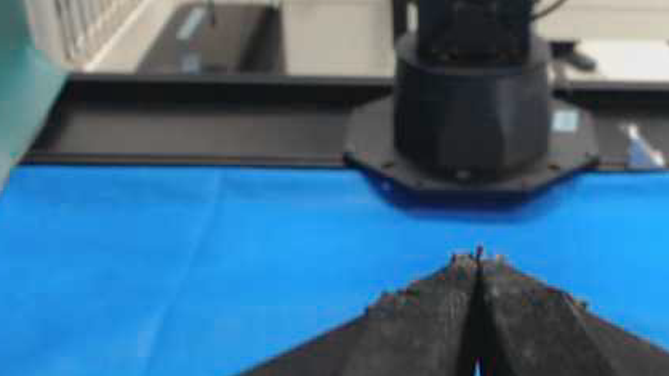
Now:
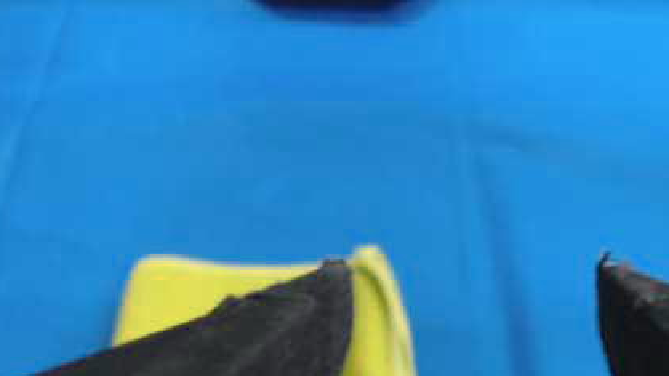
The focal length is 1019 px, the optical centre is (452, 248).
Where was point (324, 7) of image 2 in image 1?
[451, 207]
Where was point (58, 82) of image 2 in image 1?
[203, 271]
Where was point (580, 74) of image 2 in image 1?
out of view
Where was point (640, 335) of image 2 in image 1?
on the gripper
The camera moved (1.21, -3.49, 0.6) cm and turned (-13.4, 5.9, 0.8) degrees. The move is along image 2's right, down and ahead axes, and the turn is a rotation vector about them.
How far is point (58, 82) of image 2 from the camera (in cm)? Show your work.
Same point in image 1: (203, 271)
Lens distortion: small
With the camera's turn undone = (203, 271) rotated by (13.4, -5.9, -0.8) degrees = (80, 31)
Disparity in y = 31 − 82 = -51 px
Pixels from centre = 31 − 248 = -217 px
Depth = (focal length × move down − pixels from centre × move ahead) / disparity = (1019 × (-3.49) − (-217) × 0.6) / (-51) = (-3556.31 − (-130.2)) / (-51) = -3426.11 / (-51) = 67.2 cm
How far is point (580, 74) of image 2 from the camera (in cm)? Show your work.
Same point in image 1: out of view, so can't triangulate
Estimated depth ≈ 70.7 cm
